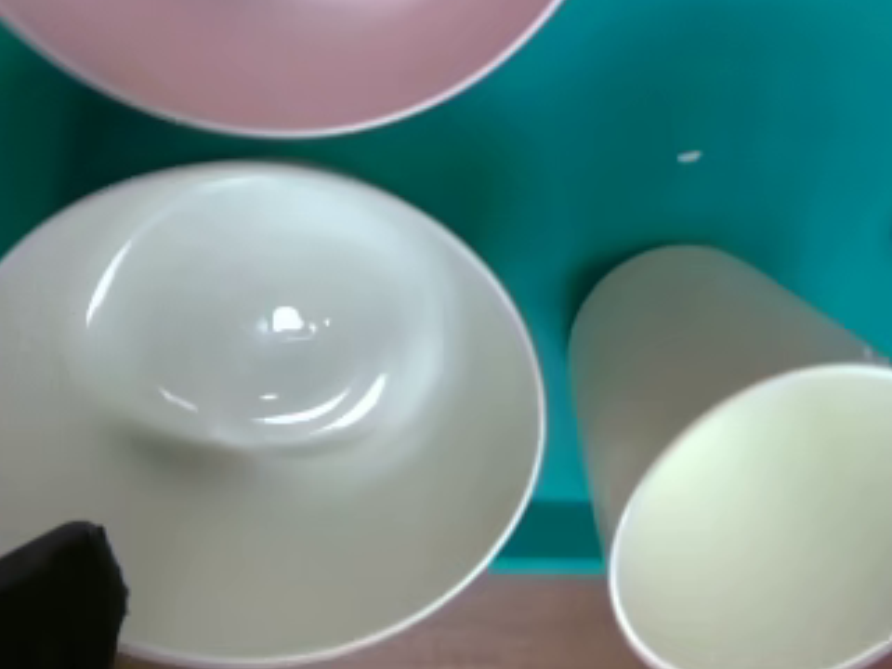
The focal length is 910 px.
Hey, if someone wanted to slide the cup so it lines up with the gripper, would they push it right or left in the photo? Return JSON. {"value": "left"}
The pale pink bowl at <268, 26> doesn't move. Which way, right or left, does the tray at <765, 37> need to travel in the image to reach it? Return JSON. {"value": "left"}
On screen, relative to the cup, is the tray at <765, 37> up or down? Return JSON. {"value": "up"}
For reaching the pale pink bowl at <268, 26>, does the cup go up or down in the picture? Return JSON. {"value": "up"}
